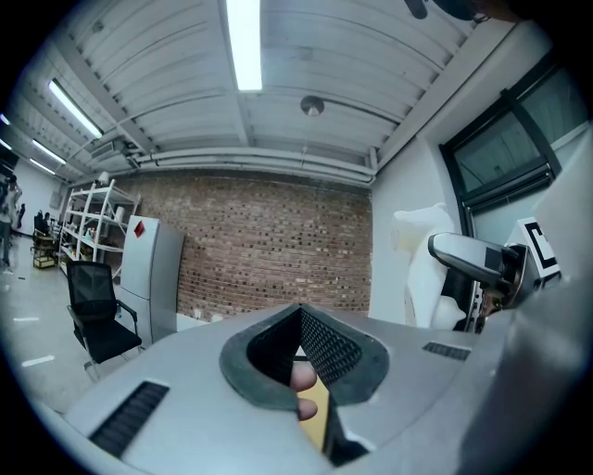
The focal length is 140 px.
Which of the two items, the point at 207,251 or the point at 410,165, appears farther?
the point at 207,251

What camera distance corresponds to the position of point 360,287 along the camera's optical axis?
5.547 ft

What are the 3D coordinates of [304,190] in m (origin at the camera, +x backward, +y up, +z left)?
(-1.862, 0.611, -0.093)

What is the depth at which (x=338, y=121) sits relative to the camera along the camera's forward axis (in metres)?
1.29

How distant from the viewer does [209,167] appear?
5.729ft

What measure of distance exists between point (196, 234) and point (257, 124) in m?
1.58

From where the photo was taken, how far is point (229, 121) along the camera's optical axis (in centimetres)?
133.9

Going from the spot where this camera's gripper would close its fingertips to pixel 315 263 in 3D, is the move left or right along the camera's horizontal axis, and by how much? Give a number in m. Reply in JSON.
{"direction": "right", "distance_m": 0.213}

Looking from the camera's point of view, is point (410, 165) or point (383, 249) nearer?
point (410, 165)

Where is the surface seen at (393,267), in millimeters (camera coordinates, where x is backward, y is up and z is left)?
(-1362, -361, -1065)

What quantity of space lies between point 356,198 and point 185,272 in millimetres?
2544

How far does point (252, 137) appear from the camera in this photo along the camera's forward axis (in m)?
1.56

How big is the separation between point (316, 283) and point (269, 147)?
1953 millimetres

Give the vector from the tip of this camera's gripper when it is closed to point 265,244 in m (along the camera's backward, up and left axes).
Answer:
(-1.565, -0.058, 0.399)

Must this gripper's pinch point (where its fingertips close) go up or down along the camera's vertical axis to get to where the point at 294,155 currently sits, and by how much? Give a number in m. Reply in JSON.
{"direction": "up", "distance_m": 0.972}

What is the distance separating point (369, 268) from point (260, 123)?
2311 millimetres

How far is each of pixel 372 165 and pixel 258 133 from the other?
4.969ft

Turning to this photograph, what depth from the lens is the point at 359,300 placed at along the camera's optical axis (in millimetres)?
1657

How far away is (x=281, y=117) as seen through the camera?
4.276 ft

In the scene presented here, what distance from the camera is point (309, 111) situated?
891 millimetres

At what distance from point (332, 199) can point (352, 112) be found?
109.6cm

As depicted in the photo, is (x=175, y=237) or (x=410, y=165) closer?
(x=410, y=165)

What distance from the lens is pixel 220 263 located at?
5.164 feet

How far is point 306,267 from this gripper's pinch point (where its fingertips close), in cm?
160.4

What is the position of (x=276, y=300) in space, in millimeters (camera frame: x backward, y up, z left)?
(-1566, -772, 249)
